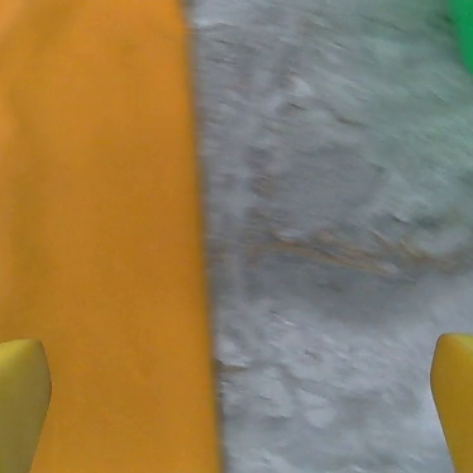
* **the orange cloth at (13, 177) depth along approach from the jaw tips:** 162 mm.
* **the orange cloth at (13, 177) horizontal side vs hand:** Left.
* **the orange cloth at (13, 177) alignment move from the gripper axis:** Left 116 mm, down 39 mm.
